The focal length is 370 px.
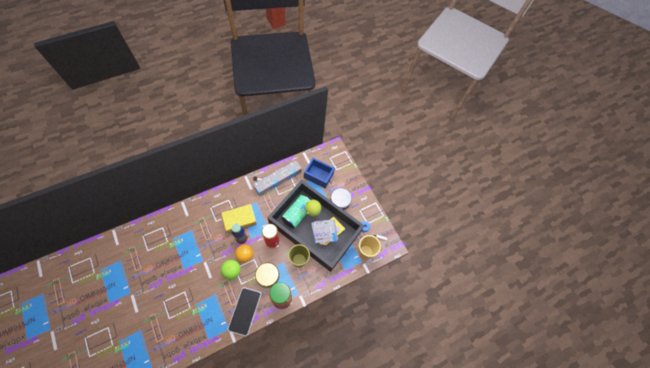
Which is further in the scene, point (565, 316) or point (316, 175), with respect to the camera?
point (565, 316)

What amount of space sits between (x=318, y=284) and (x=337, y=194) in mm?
352

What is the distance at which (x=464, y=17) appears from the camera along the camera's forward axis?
2.289 meters

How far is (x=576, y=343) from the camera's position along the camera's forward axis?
1.962 m

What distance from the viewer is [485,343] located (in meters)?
1.933

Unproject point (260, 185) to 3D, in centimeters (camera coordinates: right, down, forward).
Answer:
(-25.1, 0.7, 143.6)

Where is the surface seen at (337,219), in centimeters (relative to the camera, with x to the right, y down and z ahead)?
(4.9, 13.9, 143.5)

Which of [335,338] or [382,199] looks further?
[382,199]

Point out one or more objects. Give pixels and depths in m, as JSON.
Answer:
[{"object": "can", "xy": [267, 275], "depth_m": 1.299}, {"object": "cup", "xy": [299, 255], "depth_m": 1.366}, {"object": "jar", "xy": [280, 295], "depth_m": 1.160}]

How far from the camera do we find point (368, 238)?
1334 mm

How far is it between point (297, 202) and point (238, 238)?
253 millimetres

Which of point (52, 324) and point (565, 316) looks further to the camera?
point (565, 316)

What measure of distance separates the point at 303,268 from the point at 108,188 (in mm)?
810

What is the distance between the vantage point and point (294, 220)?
1361 millimetres

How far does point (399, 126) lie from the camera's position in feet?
8.117

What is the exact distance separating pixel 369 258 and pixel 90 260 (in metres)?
1.013

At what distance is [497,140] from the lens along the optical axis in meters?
2.472

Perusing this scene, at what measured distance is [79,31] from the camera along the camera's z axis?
2.152 metres
